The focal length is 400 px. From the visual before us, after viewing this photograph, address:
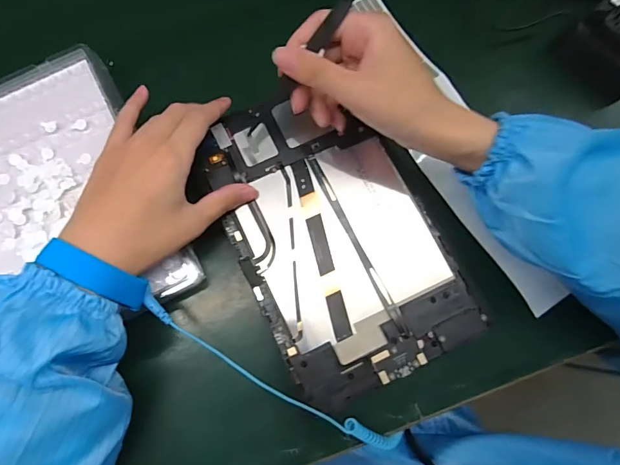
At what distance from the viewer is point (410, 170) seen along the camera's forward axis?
1.141 ft

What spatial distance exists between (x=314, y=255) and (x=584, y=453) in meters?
0.202

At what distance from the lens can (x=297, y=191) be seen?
323 millimetres

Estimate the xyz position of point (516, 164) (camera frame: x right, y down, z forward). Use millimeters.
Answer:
(129, -43, 264)

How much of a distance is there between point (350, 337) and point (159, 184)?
17.3cm

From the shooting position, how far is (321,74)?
0.868ft

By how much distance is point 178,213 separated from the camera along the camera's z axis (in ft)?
0.860

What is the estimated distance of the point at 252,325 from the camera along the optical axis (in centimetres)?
32.0

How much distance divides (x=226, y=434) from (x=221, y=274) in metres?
0.123

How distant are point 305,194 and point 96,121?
0.578 ft

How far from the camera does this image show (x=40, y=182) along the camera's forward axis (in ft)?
0.979

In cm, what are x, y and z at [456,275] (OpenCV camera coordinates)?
(11.1, 3.3, 31.7)

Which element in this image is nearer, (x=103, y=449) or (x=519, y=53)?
(x=103, y=449)

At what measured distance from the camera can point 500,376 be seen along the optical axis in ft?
1.102

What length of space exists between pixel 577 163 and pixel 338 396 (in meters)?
0.222

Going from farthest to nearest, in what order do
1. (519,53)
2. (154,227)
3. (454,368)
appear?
1. (519,53)
2. (454,368)
3. (154,227)

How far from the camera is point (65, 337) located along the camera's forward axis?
0.680 ft

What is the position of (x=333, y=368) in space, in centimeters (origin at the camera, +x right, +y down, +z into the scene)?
(1.6, 9.8, 29.6)

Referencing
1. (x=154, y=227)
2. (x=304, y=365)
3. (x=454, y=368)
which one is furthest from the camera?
(x=454, y=368)

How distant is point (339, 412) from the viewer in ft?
0.958

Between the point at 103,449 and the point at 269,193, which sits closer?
the point at 103,449

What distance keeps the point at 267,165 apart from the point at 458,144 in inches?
5.57

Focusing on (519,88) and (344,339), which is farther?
(519,88)
